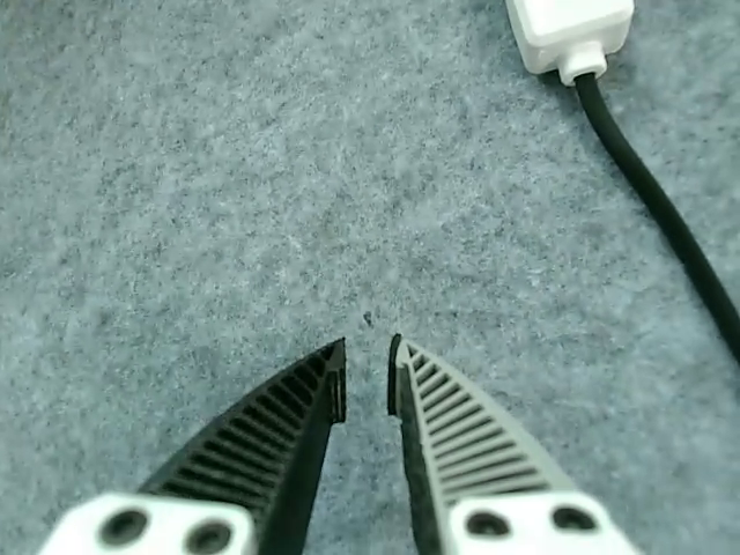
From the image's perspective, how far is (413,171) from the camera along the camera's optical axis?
0.506ft

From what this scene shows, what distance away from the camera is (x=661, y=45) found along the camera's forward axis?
5.57 inches

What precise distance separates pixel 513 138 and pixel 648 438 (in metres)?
0.09

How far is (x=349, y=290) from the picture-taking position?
0.15 meters

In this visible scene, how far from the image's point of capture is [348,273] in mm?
153

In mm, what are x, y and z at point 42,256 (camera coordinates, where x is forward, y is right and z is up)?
(186, -112, 6)

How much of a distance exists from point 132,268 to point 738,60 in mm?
186

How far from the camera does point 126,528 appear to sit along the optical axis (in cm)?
7.1

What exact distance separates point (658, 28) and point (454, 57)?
5.5cm

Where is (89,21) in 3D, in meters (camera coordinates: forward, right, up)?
(0.207, -0.107, 0.099)

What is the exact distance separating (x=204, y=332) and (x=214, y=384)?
16mm

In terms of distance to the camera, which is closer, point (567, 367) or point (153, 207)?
point (567, 367)

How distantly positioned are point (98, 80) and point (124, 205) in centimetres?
5.5

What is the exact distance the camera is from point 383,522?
0.455ft

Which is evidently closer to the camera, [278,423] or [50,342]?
[278,423]

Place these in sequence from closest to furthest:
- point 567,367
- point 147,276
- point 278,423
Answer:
point 278,423 → point 567,367 → point 147,276

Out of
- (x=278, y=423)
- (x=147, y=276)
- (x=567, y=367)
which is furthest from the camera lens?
(x=147, y=276)

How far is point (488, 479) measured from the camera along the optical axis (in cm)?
8.9

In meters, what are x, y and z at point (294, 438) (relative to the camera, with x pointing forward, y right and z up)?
(0.097, -0.012, -0.031)

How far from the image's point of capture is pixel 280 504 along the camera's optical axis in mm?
83

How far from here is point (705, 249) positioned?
0.429 feet

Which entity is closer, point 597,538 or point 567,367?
point 597,538

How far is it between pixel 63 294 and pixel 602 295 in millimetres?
169
